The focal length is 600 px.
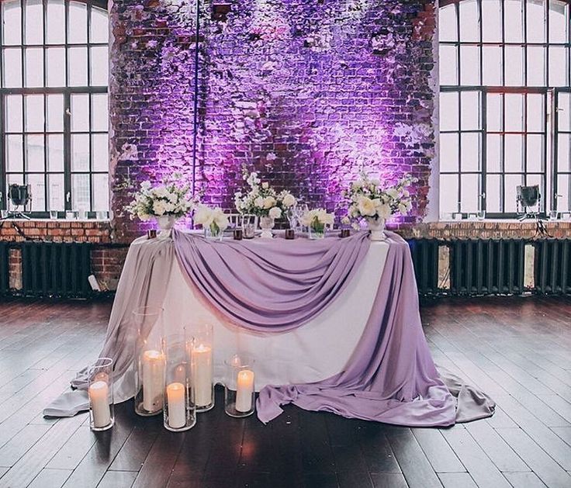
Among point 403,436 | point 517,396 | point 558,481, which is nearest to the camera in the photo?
point 558,481

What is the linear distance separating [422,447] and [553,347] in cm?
231

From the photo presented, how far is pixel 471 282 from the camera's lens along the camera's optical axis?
6.73m

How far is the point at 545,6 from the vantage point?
23.7 feet

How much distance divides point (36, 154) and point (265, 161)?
2930 mm

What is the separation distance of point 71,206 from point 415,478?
581cm

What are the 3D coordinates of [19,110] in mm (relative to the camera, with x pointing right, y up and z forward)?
(-3241, 1628, 7309)

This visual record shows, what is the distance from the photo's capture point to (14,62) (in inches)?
288

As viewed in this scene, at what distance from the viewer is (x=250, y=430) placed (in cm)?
310

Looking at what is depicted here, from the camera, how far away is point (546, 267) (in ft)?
22.2

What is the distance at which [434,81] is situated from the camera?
6.60 metres

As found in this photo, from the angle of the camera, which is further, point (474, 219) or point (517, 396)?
point (474, 219)

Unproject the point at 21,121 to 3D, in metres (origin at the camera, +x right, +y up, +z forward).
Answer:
(-3.22, 1.50, 7.31)

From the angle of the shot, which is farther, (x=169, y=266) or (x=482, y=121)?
(x=482, y=121)

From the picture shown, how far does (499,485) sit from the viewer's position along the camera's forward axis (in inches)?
99.8

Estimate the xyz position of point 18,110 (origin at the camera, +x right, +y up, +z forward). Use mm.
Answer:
(-3262, 1629, 7312)

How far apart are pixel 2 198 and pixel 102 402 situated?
511 centimetres

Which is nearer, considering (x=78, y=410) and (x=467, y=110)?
(x=78, y=410)

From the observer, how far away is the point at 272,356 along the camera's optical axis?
3738 millimetres

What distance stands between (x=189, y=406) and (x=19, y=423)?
3.00 feet

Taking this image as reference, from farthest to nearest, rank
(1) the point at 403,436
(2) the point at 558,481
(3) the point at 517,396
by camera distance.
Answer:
(3) the point at 517,396 > (1) the point at 403,436 > (2) the point at 558,481

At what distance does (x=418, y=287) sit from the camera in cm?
664

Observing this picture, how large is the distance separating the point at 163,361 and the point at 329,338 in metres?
1.05
